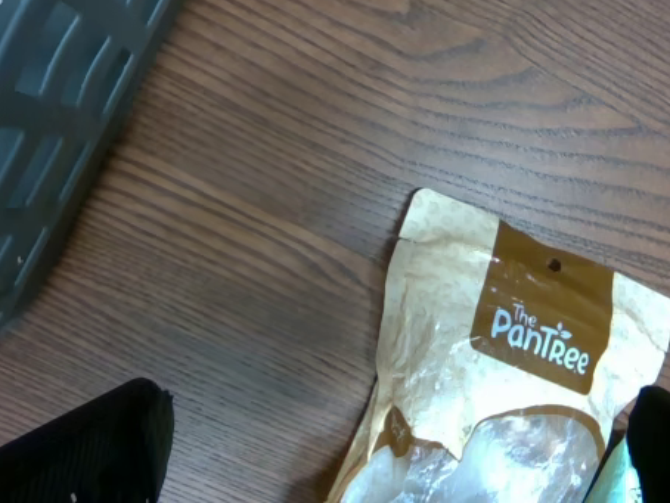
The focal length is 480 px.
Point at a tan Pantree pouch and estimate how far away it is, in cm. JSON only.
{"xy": [526, 334], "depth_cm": 21.4}
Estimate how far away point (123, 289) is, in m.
0.23
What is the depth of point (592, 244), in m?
0.25
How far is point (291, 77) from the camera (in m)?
0.23
